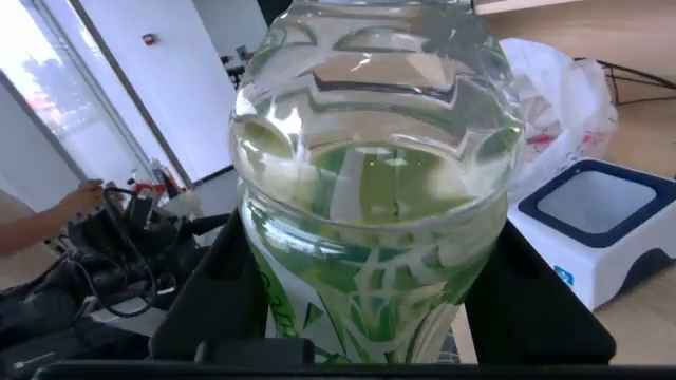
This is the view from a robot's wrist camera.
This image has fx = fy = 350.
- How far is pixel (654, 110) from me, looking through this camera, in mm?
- It's about 494 mm away.
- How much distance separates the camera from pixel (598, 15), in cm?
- Maybe 61 cm.
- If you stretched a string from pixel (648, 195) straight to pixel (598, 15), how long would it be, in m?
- About 0.50 m, straight-line.
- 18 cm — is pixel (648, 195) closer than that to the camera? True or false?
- false
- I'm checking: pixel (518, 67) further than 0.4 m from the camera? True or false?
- true
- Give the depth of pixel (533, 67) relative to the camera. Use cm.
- 51 cm or so.
